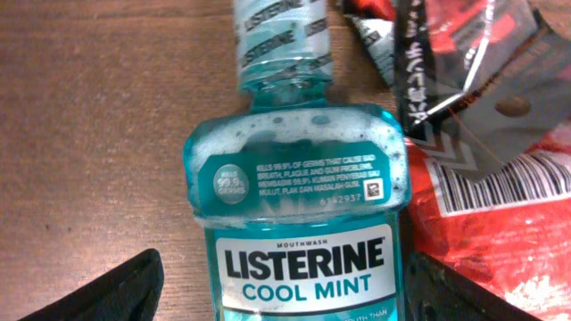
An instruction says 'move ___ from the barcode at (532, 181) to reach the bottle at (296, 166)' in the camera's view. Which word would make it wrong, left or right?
right
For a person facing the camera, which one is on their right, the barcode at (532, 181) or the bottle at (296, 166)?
the bottle
